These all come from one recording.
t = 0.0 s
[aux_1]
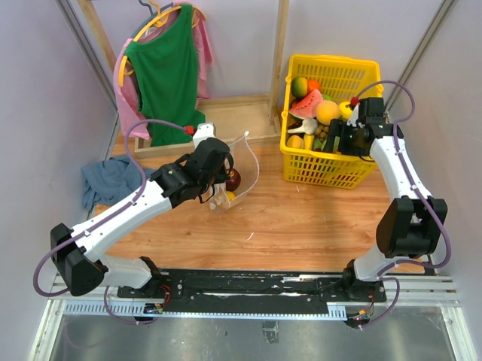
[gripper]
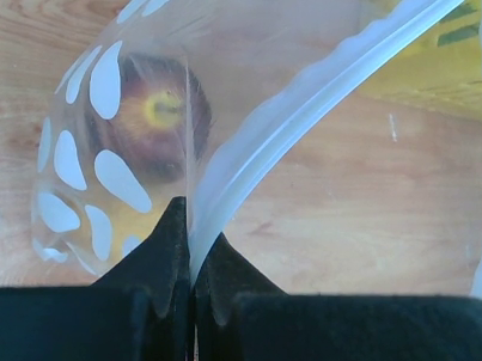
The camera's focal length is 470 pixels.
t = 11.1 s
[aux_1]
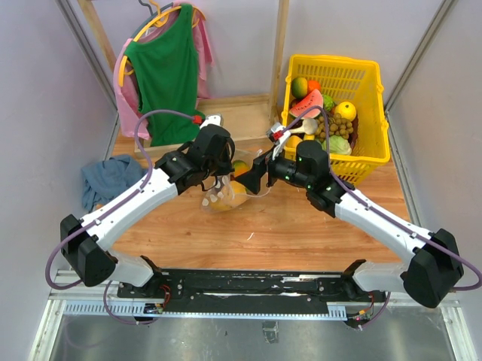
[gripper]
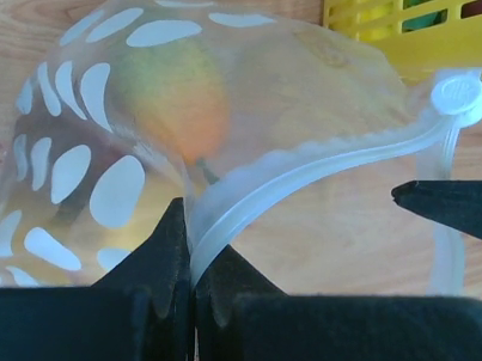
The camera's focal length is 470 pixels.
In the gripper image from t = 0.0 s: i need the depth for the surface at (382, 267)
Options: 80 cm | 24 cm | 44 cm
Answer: 44 cm
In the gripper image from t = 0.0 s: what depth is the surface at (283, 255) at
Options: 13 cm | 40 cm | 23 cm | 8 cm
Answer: 40 cm
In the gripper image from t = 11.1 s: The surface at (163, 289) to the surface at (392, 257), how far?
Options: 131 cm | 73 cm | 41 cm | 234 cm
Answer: 41 cm
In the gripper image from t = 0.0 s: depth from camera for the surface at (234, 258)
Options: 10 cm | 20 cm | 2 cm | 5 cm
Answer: 10 cm
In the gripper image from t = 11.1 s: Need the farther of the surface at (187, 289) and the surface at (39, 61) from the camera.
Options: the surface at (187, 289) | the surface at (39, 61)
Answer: the surface at (39, 61)
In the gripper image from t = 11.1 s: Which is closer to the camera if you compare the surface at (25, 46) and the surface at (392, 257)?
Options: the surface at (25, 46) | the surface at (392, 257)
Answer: the surface at (25, 46)
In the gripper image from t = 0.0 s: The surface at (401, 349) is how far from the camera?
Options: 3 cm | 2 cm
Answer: 3 cm
